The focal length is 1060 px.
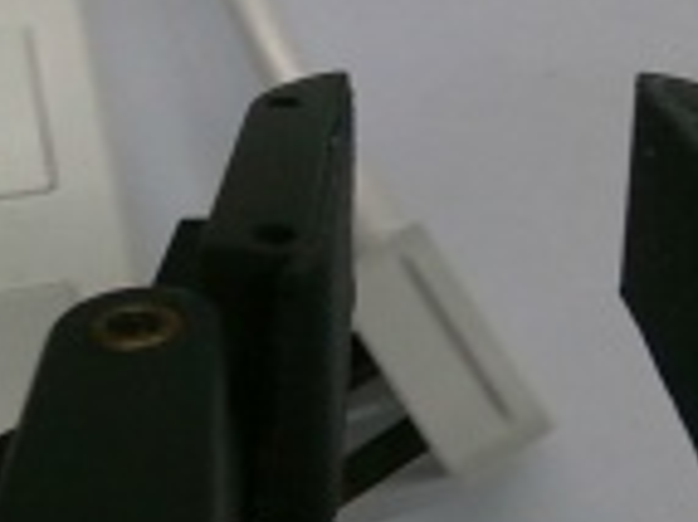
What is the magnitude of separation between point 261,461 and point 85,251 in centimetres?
7.8

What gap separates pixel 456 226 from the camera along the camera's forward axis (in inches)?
7.80

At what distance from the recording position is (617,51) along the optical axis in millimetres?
224

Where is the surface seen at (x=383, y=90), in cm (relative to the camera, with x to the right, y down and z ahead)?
(0.7, -3.4, 20.6)

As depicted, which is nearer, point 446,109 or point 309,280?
point 309,280

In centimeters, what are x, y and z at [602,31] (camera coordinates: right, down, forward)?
(5.6, -5.0, 22.5)

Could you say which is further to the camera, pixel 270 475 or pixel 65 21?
pixel 65 21

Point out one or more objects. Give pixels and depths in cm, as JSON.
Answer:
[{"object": "plug", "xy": [446, 363], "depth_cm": 15.0}]

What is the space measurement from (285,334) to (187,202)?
0.111 meters

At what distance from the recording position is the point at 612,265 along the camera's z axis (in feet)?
0.663

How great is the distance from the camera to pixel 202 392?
70mm

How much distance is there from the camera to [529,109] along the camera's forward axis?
212 mm

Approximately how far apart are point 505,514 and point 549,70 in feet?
0.301

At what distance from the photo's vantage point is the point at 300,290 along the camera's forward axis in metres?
0.080

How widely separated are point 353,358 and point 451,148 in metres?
0.054

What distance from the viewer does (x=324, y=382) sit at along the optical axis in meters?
0.084

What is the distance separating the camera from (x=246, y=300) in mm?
81

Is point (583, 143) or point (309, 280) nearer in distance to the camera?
point (309, 280)
